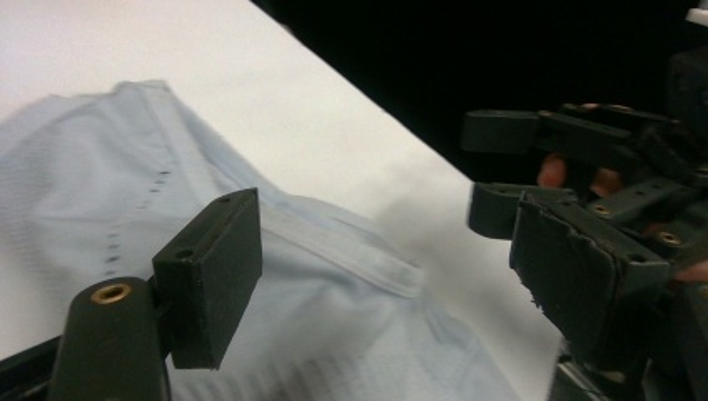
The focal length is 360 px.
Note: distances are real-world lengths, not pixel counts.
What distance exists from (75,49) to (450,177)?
0.33 metres

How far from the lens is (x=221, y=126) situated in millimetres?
280

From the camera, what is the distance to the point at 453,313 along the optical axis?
255mm

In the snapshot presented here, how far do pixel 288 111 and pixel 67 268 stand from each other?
212 millimetres

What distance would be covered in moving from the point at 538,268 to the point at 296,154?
0.23m

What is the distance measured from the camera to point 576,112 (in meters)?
0.21

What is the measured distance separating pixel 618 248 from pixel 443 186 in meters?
0.28

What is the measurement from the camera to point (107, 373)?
1.94 inches

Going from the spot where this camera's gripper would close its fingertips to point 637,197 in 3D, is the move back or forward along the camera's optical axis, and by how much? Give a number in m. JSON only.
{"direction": "forward", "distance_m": 0.031}

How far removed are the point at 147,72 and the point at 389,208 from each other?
0.22 metres

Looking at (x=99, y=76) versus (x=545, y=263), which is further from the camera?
(x=99, y=76)

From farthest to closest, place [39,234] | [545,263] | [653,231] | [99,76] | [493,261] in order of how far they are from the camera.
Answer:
[493,261]
[99,76]
[39,234]
[653,231]
[545,263]

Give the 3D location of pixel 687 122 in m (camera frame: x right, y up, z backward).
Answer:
(0.159, 0.037, -0.171)

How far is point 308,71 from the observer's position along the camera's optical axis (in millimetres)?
384

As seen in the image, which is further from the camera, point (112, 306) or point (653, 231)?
point (653, 231)

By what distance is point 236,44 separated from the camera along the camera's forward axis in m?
0.36

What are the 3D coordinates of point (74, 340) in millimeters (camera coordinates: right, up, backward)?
(-42, -21, -54)

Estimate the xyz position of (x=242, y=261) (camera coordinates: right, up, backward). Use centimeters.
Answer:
(-2.8, -1.5, -9.2)

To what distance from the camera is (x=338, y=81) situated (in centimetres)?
39.4

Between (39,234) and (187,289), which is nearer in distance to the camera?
(187,289)

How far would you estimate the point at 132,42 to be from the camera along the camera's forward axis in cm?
30.1

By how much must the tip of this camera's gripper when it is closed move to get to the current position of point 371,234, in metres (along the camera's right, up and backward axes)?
(0.003, -0.018, -0.151)

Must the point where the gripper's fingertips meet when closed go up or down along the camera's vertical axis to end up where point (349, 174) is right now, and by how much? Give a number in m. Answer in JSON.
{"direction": "up", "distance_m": 0.029}

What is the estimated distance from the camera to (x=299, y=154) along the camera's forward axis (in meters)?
0.30

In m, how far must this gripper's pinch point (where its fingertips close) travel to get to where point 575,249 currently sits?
0.05

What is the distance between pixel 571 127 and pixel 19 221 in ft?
0.93

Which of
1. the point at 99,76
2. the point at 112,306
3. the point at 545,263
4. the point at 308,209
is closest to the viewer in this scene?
the point at 112,306
